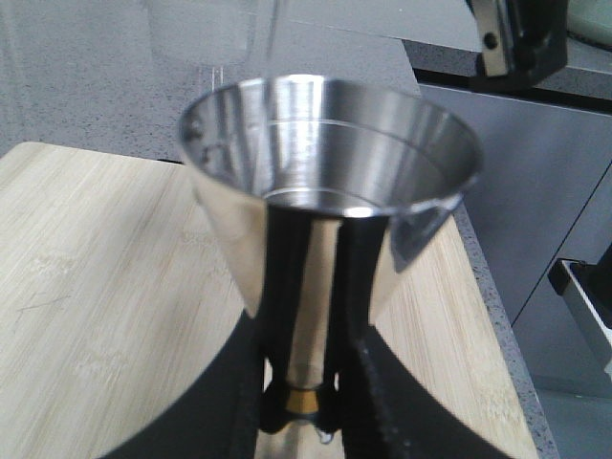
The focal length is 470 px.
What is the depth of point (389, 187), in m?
0.12
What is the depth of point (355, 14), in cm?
76.4
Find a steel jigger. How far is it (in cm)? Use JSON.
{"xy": [328, 179], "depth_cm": 12.5}
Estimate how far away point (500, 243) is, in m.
0.91
